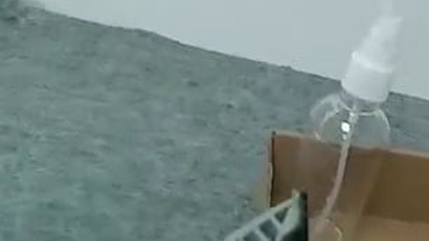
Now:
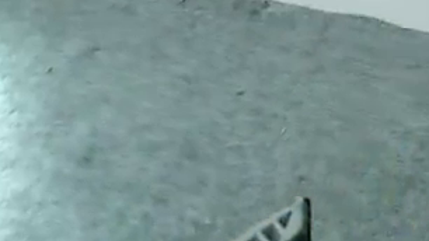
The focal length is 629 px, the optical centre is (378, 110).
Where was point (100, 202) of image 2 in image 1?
out of view
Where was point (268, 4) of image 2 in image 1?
[29, 12]
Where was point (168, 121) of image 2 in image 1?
out of view
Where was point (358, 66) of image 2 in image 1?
[130, 83]
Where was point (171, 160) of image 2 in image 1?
out of view
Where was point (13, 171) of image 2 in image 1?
out of view
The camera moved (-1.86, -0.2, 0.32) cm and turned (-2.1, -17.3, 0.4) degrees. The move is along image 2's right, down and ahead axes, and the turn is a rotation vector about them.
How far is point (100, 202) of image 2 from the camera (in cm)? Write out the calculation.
Same point in image 1: out of view, so can't triangulate
Depth ~ 33.0 cm
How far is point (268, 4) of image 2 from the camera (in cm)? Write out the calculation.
Same point in image 1: (29, 12)
Lens distortion: small
Corrected for the turn = (29, 12) rotated by (2.1, 17.3, -0.4) degrees = (246, 2)
Shift in x = 246 - 268 = -22 px
Pixels from centre = 246 - 378 = -132 px
Depth = (focal length * move right - pixels from centre * move ahead) / shift = (629 * (-1.86) - (-132) * 0.32) / (-22) = (-1169.94 - (-42.24)) / (-22) = -1127.7 / (-22) = 51.3 cm
